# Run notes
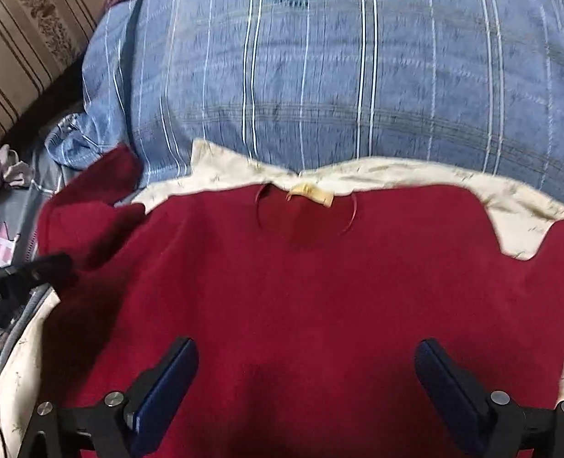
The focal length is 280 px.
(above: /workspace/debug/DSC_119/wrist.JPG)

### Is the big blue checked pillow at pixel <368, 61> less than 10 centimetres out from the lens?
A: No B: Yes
A: No

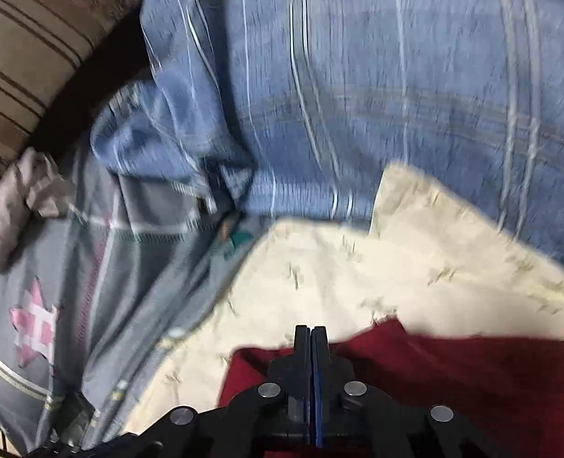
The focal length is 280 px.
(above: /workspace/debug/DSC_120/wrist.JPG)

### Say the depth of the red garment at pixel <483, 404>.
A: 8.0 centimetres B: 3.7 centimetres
A: 8.0 centimetres

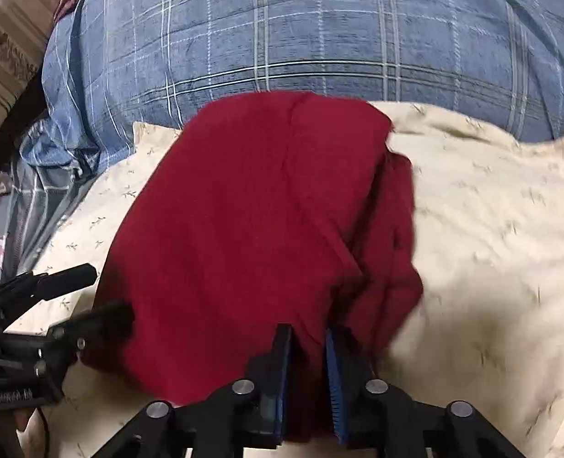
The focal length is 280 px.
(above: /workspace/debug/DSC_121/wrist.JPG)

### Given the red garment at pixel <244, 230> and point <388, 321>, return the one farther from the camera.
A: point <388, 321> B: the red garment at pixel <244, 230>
B: the red garment at pixel <244, 230>

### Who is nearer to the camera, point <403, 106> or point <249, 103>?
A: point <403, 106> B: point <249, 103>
B: point <249, 103>

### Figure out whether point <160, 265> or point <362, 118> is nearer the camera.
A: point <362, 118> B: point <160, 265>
B: point <160, 265>

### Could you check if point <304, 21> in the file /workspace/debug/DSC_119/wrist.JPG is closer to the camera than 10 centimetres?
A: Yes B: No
B: No

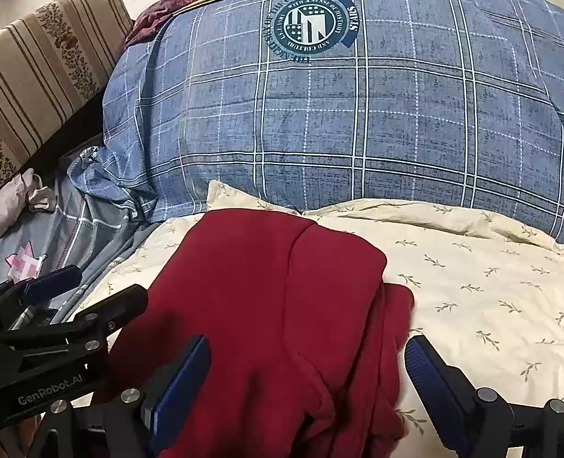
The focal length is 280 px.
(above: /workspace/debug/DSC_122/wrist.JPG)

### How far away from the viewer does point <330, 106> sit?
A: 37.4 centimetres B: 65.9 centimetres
A: 37.4 centimetres

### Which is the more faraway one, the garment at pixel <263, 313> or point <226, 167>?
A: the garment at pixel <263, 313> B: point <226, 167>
B: point <226, 167>

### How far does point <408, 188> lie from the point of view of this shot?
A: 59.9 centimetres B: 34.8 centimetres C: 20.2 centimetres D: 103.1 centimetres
B: 34.8 centimetres

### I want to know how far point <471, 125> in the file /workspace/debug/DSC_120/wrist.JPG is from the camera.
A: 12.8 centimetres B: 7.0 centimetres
A: 12.8 centimetres

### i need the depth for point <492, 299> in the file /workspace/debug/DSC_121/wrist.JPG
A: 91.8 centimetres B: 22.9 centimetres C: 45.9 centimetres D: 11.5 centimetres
D: 11.5 centimetres

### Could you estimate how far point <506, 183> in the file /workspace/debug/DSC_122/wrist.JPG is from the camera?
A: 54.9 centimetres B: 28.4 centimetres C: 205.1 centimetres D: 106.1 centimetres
B: 28.4 centimetres

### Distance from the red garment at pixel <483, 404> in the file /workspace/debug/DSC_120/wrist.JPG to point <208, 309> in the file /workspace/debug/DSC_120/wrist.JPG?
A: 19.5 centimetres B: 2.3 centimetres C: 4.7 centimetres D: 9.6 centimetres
A: 19.5 centimetres

